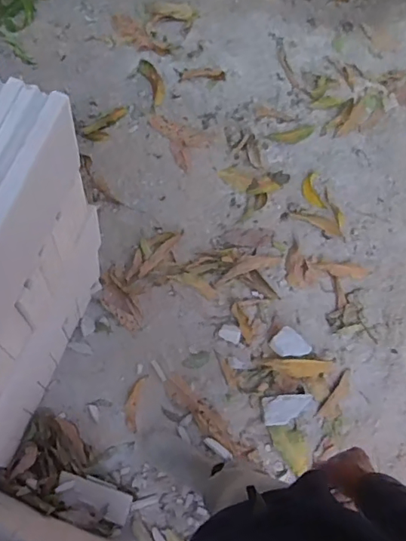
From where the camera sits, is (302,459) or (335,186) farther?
(335,186)

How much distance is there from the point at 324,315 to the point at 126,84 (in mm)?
1098

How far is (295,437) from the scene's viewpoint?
1407 millimetres

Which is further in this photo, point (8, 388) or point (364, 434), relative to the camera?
point (364, 434)

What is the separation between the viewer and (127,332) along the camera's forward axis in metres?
1.478

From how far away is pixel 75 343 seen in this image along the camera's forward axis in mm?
1416

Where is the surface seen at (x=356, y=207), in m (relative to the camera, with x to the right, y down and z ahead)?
(0.516, -0.212, 1.768)

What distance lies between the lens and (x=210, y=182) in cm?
178.5

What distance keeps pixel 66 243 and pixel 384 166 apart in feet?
4.232

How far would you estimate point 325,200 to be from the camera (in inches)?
69.35

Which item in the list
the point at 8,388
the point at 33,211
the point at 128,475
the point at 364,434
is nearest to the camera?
the point at 33,211

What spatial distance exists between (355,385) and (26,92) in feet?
3.887

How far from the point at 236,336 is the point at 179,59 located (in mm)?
1124

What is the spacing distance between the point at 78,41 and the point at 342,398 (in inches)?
62.43

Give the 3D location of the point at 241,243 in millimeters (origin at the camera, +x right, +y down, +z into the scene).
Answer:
(119, -86, 1669)

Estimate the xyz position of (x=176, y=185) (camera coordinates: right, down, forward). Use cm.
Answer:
(-9.3, -28.5, 175.2)

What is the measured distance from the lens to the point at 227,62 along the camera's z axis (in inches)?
78.70

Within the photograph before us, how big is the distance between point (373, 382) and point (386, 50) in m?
1.365

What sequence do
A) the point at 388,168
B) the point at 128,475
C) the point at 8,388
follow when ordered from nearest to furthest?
the point at 8,388 < the point at 128,475 < the point at 388,168

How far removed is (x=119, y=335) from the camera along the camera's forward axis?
146.9 centimetres

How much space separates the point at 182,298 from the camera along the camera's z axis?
154.6 centimetres

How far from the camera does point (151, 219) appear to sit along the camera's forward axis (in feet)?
5.462

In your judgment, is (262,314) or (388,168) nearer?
(262,314)
